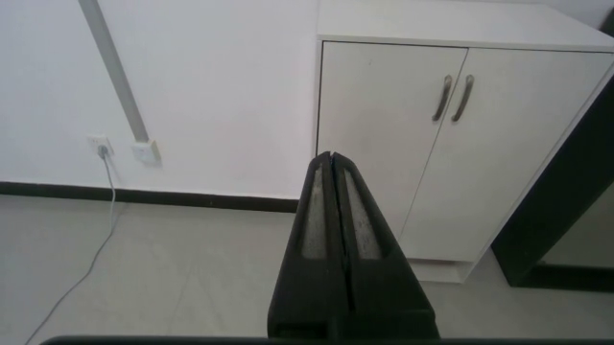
Prompt: How far are the spot at column 217, row 179 and the spot at column 431, row 158 from each other? Give it in centimeters.
Response: That's roughly 76.1 cm.

Prompt: How much farther off is the spot at column 25, row 80 than the spot at column 443, row 134? Give it in centimeters.
Response: The spot at column 25, row 80 is 27.4 cm farther back.

Prompt: What's the straight distance from the spot at column 290, row 195 over to the spot at column 443, row 134? Give it in centimeters.
Response: Roughly 66.3 cm in a straight line.

Prompt: What distance is the spot at column 285, row 215 from the camera at? Give it in centimeters.
Response: About 123.1 cm from the camera.

Prompt: Does the spot at column 431, row 158 fall at a range of less than 40 cm from the camera? Yes or no?
Response: No

Prompt: Distance of the spot at column 285, row 215 relative to the spot at column 34, row 179? Give it in centimeters.
Response: approx 98.2 cm

Prompt: I want to know how far the spot at column 290, row 195 is from the camera. Give it in centimeters.
Response: Close to 119.4 cm.

Prompt: Find the depth of the spot at column 217, row 179. Give it in centimeters.
Response: Maybe 115.8 cm.

